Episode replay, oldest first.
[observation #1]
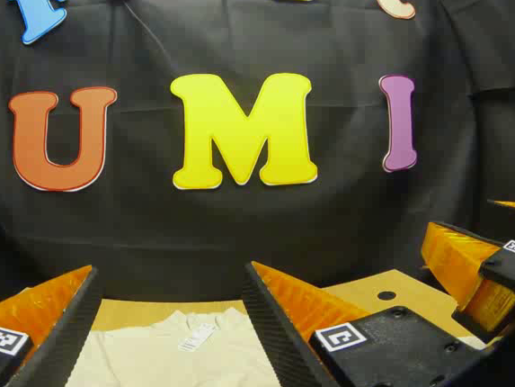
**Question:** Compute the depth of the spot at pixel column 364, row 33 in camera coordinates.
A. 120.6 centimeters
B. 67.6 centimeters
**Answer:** B

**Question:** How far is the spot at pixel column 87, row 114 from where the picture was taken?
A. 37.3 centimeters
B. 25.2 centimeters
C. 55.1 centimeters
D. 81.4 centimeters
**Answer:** C

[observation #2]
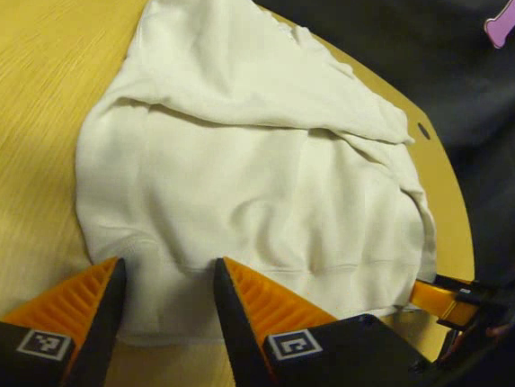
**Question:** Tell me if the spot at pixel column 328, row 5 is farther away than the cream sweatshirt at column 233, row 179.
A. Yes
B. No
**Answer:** A

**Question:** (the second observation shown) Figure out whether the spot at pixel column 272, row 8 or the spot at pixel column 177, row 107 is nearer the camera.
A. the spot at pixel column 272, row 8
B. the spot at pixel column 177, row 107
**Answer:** B

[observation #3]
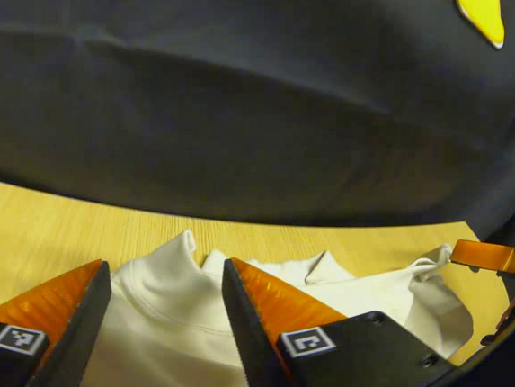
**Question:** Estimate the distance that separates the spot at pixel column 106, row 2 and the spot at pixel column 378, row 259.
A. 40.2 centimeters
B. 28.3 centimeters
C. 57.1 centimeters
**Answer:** A

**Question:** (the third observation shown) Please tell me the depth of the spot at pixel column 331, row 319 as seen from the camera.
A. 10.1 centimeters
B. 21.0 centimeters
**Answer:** A

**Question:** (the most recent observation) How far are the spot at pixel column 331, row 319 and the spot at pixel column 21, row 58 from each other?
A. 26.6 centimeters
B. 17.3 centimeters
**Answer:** A

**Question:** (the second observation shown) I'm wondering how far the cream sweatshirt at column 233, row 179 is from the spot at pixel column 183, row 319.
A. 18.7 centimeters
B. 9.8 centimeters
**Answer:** B

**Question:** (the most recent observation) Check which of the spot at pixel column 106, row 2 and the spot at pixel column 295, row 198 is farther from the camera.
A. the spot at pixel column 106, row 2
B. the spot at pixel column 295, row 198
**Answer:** B

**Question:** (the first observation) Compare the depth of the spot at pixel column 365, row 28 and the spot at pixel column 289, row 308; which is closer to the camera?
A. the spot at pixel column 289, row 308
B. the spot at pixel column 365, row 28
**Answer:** A

